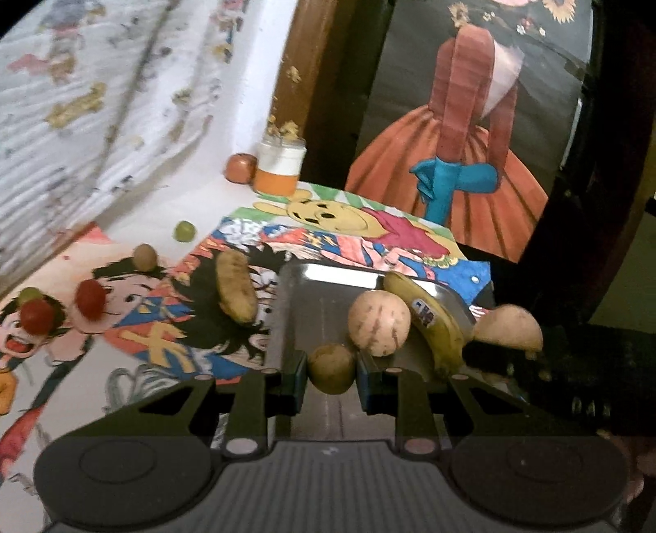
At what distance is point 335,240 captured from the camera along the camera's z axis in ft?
1.288

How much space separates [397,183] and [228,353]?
0.727 metres

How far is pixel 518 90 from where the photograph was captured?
600mm

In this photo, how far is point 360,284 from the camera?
337mm

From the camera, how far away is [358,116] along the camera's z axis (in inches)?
28.47

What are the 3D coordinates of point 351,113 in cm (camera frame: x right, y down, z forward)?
(5.7, -45.6, 72.2)

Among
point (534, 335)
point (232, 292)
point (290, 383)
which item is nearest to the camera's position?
point (290, 383)

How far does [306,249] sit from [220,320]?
6.43 inches

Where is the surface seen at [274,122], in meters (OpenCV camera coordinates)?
(-0.113, -0.329, 0.549)

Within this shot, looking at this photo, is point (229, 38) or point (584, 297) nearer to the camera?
point (229, 38)

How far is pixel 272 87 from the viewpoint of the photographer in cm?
52.2

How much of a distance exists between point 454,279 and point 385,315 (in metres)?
0.192

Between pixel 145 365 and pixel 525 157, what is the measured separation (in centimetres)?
96.5

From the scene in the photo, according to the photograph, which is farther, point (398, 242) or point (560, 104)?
point (560, 104)

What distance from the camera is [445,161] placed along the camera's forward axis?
2.457 ft

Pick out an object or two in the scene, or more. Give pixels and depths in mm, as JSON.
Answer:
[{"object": "small brown round fruit", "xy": [331, 367], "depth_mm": 130}, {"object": "pale striped melon", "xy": [379, 322], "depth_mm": 229}, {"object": "orange-and-white jar", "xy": [281, 165], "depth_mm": 494}, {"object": "metal tray", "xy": [320, 282], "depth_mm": 325}, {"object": "apple", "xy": [241, 168], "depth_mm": 534}, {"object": "banana", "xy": [431, 320], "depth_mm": 266}]

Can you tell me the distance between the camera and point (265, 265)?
33.2 centimetres

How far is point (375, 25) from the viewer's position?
579 mm
